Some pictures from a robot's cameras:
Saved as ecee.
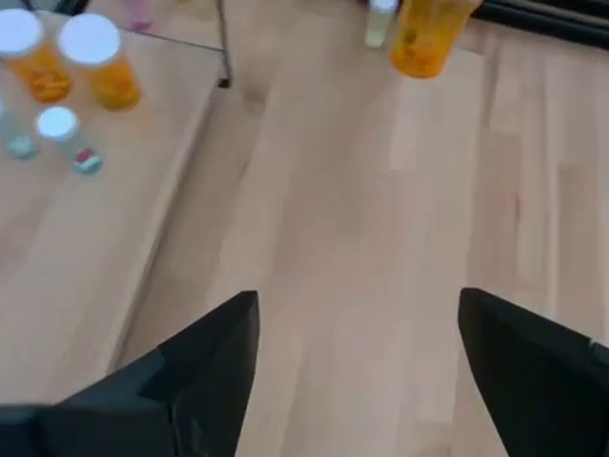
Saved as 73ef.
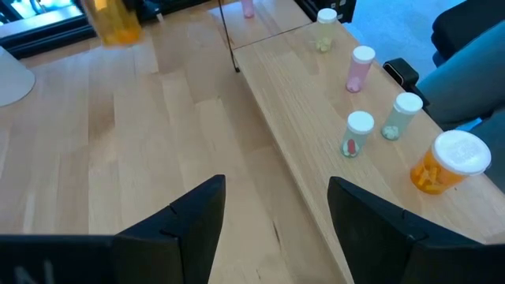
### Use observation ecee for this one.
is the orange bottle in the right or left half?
Left

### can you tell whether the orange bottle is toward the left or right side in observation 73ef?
Right

